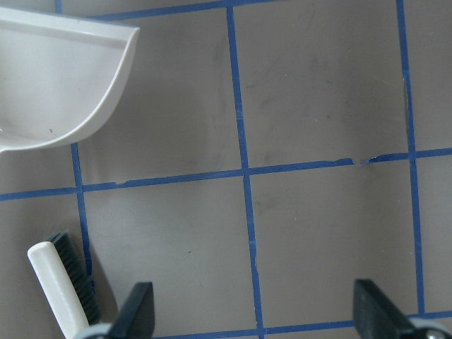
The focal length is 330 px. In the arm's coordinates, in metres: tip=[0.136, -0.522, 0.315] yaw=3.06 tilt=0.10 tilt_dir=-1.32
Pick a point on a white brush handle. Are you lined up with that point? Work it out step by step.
White brush handle: at (47, 265)
Spot straight below the gripper: (244, 209)
Offset right in the picture ≈ -0.260 m
Offset up in the picture ≈ -0.062 m
Picture right, in the arm's axes = (cos(yaw), sin(yaw)) = (cos(3.06), sin(3.06)) = (-0.997, 0.082)
Picture up, in the arm's axes = (-sin(yaw), cos(yaw)) = (-0.082, -0.997)
Move = offset right × picture right + offset up × picture up = -0.260 × (-0.997, 0.082) + (-0.062) × (-0.082, -0.997) = (0.264, 0.040) m
Goal = tip + move = (0.136, -0.522) + (0.264, 0.040) = (0.400, -0.482) m
Length of the move = √(0.264² + 0.040²) = 0.267 m
Lined up (within 0.02 m)? 0.267 ≥ 0.02, so no
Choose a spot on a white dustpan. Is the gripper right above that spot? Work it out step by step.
White dustpan: at (65, 65)
Spot straight below the gripper: (244, 209)
Offset right in the picture ≈ -0.248 m
Offset up in the picture ≈ 0.210 m
Picture right, in the arm's axes = (cos(yaw), sin(yaw)) = (cos(3.06), sin(3.06)) = (-0.997, 0.082)
Picture up, in the arm's axes = (-sin(yaw), cos(yaw)) = (-0.082, -0.997)
Move = offset right × picture right + offset up × picture up = -0.248 × (-0.997, 0.082) + 0.210 × (-0.082, -0.997) = (0.230, -0.230) m
Goal = tip + move = (0.136, -0.522) + (0.230, -0.230) = (0.366, -0.752) m
Length of the move = √(0.230² + (-0.230)²) = 0.325 m
Lined up (within 0.02 m)? 0.325 ≥ 0.02, so no
